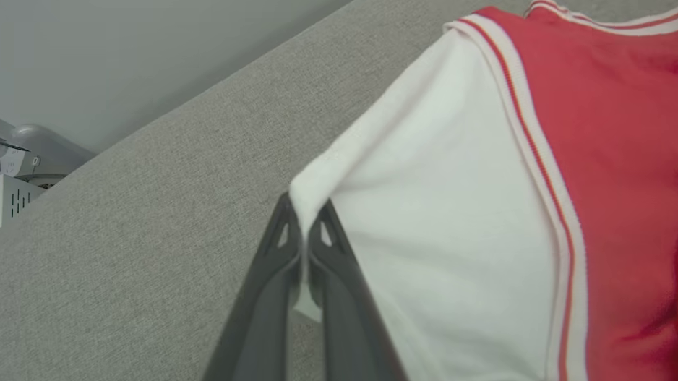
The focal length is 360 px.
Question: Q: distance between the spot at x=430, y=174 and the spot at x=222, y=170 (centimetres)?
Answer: ~14.0cm

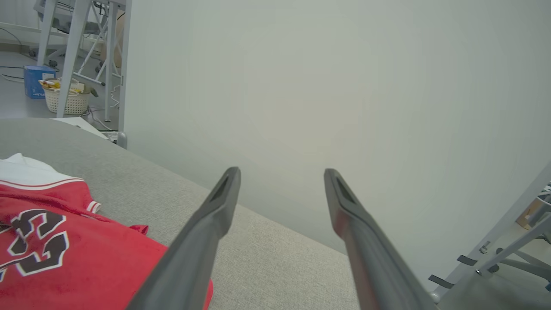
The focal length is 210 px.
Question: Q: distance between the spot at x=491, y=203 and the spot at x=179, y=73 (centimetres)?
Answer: ~87.8cm

